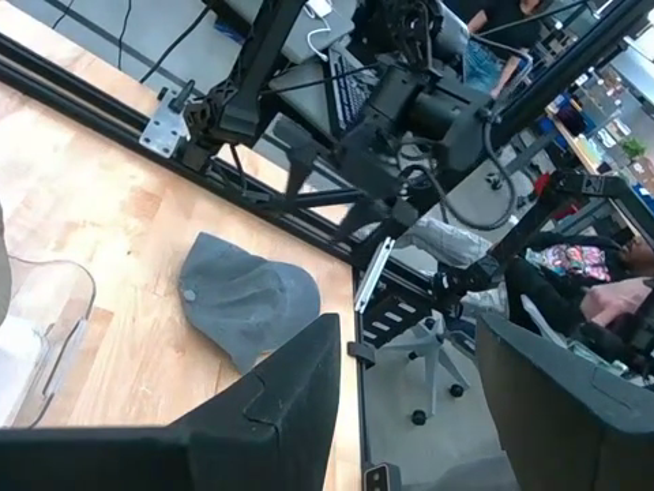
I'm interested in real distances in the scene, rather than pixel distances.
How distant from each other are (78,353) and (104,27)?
2464mm

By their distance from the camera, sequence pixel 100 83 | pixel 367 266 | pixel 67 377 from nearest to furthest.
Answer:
1. pixel 67 377
2. pixel 100 83
3. pixel 367 266

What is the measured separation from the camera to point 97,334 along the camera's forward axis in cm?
51.8

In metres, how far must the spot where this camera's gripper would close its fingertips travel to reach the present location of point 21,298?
0.517

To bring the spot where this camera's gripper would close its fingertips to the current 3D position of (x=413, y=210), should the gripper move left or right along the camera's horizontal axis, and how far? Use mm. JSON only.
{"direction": "right", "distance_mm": 82}

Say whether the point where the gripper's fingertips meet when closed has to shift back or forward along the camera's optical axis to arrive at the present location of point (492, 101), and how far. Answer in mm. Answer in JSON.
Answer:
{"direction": "forward", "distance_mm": 313}

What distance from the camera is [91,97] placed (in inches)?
28.33

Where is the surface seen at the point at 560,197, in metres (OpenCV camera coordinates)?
(0.433, -0.090, 0.783)

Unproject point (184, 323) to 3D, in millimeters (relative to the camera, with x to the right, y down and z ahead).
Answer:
(-185, 103, 594)

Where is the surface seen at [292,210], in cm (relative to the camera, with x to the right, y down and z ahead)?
(-6.5, -6.7, 86.4)

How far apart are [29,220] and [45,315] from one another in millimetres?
128

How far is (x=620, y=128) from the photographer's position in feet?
15.429

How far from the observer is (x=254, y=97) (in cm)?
68.4

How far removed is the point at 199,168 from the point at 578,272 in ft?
4.786

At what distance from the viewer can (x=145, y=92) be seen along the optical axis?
827mm

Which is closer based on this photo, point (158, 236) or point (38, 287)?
point (38, 287)

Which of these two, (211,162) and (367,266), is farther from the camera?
(367,266)

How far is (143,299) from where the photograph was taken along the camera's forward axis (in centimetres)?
57.9

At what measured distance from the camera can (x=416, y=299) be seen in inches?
38.77

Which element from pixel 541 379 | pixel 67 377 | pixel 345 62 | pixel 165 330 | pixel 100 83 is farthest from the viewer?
pixel 345 62

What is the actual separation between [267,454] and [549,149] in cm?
568.1

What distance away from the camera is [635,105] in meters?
4.655

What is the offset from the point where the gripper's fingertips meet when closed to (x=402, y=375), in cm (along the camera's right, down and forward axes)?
(36.4, 63.3, 207.6)

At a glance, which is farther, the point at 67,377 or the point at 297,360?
the point at 67,377

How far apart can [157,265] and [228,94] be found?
272mm

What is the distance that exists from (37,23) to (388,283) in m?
0.776

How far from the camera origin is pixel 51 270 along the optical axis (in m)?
0.530
